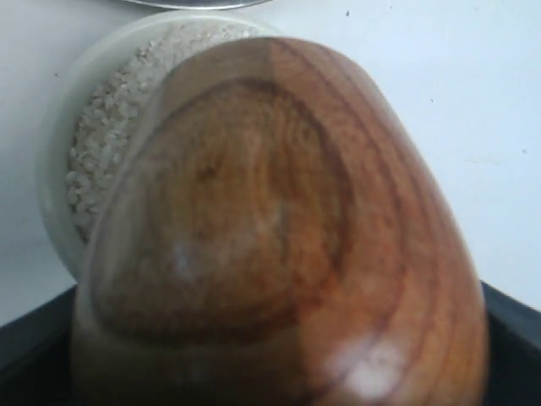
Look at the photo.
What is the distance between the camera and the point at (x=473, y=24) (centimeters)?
The depth is 27.9 cm.

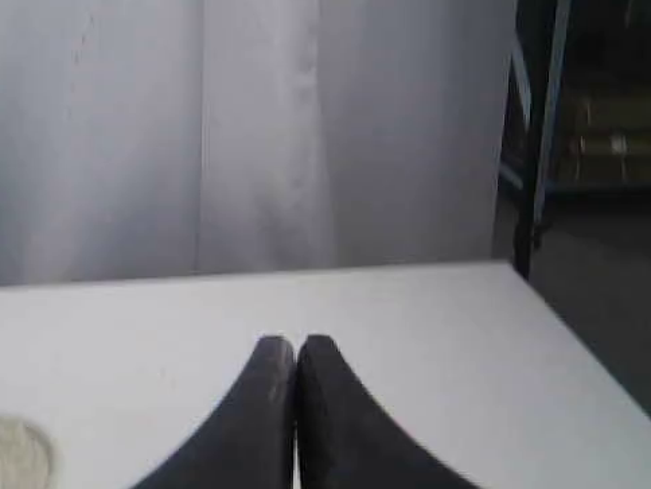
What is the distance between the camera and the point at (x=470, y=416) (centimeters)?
The depth is 48.8 cm.

